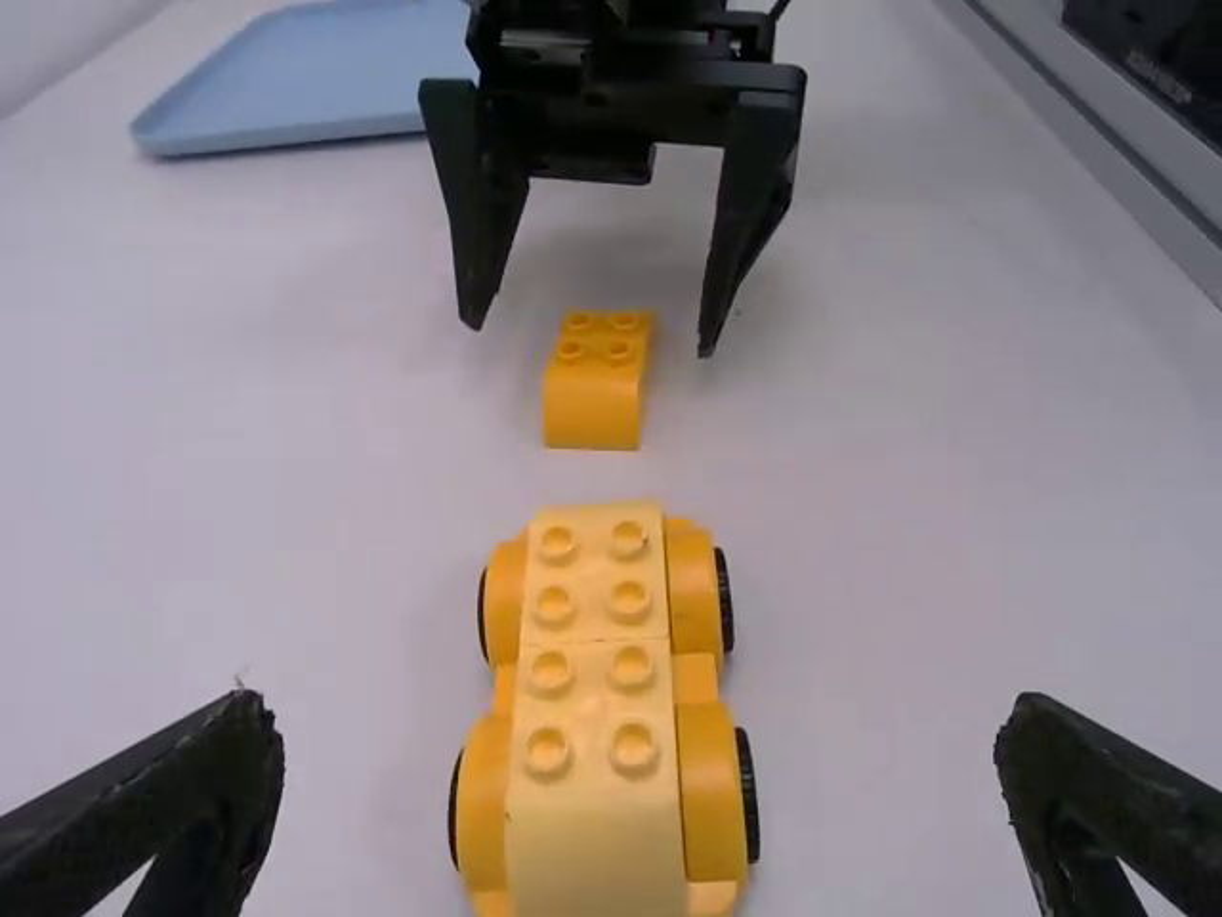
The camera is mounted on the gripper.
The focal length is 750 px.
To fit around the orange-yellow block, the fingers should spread 3.2cm.
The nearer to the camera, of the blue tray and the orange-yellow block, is the orange-yellow block.
